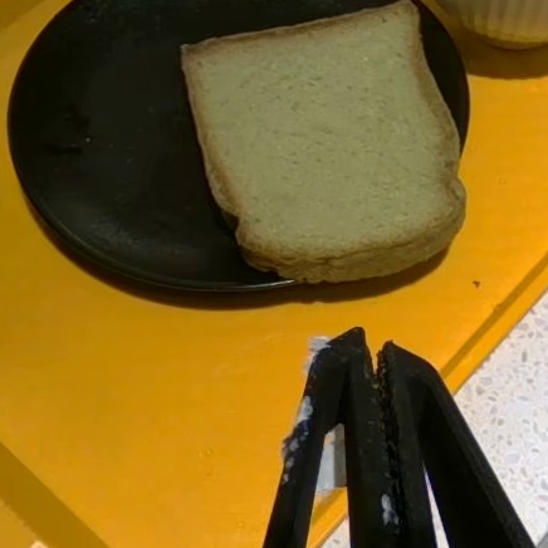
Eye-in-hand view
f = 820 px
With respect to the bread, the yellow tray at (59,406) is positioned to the left in the frame.
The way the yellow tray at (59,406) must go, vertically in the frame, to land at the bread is up.
